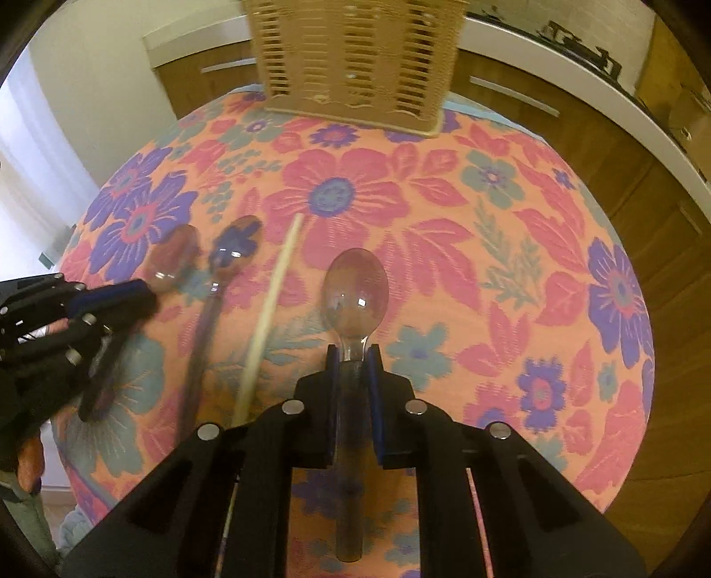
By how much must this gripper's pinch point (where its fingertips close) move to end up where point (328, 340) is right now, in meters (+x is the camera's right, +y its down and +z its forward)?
(-0.014, -0.010, 0.009)

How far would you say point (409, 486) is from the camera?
0.107m

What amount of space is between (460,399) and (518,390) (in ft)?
0.122

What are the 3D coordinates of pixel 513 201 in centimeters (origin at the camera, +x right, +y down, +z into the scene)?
(12.7, -7.0, 18.2)

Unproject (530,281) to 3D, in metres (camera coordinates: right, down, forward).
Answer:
(0.116, -0.005, 0.153)

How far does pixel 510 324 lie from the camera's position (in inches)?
5.54

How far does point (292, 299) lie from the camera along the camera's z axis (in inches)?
5.81

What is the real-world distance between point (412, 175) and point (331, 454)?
187 millimetres

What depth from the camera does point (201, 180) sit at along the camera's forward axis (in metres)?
0.192

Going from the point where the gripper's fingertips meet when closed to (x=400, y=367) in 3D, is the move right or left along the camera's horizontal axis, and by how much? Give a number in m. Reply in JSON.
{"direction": "right", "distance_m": 0.022}

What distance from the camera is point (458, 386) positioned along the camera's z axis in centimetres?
12.8

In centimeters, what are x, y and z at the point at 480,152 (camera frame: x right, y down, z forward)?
(11.4, -12.4, 20.6)

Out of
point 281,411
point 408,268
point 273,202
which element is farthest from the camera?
point 273,202

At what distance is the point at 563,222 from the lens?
0.575 feet

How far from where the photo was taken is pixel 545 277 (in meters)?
0.154

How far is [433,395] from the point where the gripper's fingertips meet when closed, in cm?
4.2

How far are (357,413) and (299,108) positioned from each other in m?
0.265

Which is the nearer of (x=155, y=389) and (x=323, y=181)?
(x=155, y=389)

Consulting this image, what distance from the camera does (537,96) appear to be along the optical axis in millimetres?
249

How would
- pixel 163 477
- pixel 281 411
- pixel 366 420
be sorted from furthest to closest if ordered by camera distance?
pixel 366 420, pixel 281 411, pixel 163 477

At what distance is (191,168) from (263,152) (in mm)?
72

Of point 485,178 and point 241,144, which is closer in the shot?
point 485,178

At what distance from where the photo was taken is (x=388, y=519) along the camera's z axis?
3.89 inches

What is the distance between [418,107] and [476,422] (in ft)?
0.769

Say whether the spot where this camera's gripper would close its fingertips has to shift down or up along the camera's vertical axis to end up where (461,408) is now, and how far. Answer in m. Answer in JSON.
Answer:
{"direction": "down", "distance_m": 0.024}

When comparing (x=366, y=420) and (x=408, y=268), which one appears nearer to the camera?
(x=366, y=420)

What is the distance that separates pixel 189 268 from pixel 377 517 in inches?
7.20
